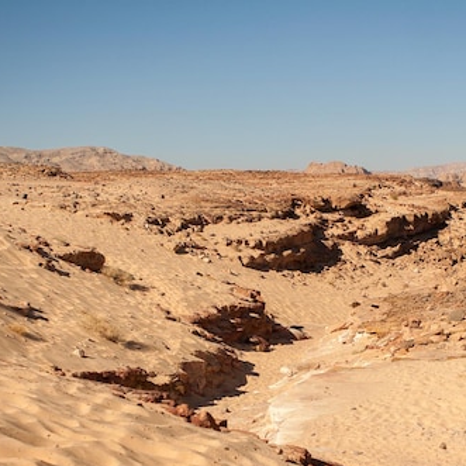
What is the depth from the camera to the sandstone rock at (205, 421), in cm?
553.9
